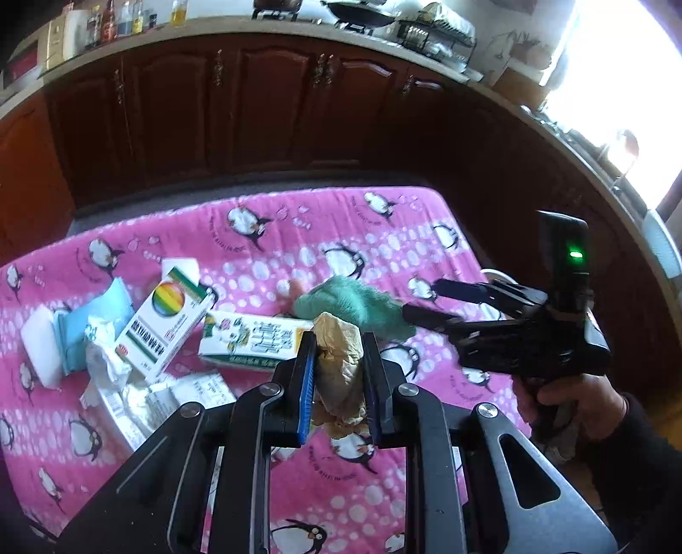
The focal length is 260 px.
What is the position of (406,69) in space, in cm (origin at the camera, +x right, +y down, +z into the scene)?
(32.2, -98.1, 91.1)

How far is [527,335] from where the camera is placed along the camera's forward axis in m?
0.133

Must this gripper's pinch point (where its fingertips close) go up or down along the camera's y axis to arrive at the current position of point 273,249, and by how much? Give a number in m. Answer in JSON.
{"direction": "up", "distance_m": 0.071}

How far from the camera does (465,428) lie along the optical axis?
0.208ft

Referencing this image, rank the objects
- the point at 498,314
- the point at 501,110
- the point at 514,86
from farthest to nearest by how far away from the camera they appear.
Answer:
the point at 514,86 > the point at 501,110 > the point at 498,314

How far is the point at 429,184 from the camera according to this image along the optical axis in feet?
5.041

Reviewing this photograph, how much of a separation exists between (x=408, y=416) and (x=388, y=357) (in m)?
0.229

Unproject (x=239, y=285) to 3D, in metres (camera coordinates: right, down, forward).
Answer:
(-0.116, 0.008, 0.295)

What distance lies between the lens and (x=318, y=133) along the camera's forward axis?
1100mm

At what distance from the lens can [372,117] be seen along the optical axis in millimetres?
1115

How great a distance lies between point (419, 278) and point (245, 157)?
103.9 centimetres

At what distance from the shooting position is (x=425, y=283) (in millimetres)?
368

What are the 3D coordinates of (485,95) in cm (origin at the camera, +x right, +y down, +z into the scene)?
(76.6, -94.8, 95.0)

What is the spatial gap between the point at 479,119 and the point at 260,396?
1.523 metres

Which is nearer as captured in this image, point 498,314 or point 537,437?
point 537,437

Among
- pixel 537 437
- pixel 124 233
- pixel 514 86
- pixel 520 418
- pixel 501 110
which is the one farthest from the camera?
pixel 514 86

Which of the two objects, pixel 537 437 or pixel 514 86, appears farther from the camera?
pixel 514 86

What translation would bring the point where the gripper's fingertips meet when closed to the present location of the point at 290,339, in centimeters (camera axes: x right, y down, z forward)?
(-4.4, 2.2, 10.8)

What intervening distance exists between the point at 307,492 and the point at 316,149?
4.268ft

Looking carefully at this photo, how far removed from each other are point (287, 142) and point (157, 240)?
1014 millimetres

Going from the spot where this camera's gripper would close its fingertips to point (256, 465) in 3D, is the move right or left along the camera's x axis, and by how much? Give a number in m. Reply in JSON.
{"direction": "left", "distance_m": 0.019}

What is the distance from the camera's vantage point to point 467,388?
0.286 m

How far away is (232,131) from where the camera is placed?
92.1 centimetres

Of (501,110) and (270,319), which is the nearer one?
(270,319)

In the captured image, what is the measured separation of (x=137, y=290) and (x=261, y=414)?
0.283 metres

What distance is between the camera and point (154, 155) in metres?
0.828

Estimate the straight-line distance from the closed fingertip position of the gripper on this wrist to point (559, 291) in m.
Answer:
0.158
